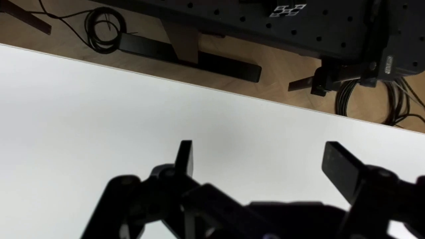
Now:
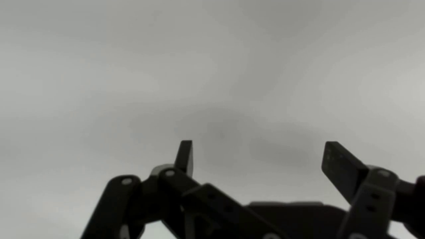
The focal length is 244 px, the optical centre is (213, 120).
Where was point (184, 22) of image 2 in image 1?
[127, 145]
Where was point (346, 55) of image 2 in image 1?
[226, 171]
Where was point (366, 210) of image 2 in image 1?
on the gripper
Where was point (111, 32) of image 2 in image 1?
[73, 148]
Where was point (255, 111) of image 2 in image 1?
hidden
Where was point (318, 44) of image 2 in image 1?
[210, 164]
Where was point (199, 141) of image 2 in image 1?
hidden
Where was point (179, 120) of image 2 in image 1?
hidden
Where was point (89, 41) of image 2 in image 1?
[55, 153]
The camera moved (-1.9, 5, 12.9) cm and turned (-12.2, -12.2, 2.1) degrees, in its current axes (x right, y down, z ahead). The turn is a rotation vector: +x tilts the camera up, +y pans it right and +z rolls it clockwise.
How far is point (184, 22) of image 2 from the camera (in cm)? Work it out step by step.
Match in image 1: (127, 145)
Lens distortion: small
Corrected for the turn = (127, 145) rotated by (12.2, 12.2, -2.1) degrees = (182, 95)
Disparity in y = 95 - 22 = 73 px
Pixels from centre = 95 - 120 = -25 px
Depth = (focal length * move down - pixels from centre * move ahead) / disparity = (244 * 5 - (-25) * 12.9) / 73 = (1220 - (-322.5)) / 73 = 1542.5 / 73 = 21.1 cm
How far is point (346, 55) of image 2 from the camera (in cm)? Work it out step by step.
Match in image 1: (226, 171)
Lens distortion: small
Corrected for the turn = (226, 171) rotated by (12.2, 12.2, -2.1) degrees = (280, 118)
Disparity in x = 280 - 346 = -66 px
Pixels from centre = 280 - 213 = 67 px
Depth = (focal length * move right - pixels from centre * move ahead) / disparity = (244 * (-1.9) - 67 * 12.9) / (-66) = (-463.6 - 864.3) / (-66) = -1327.9 / (-66) = 20.1 cm
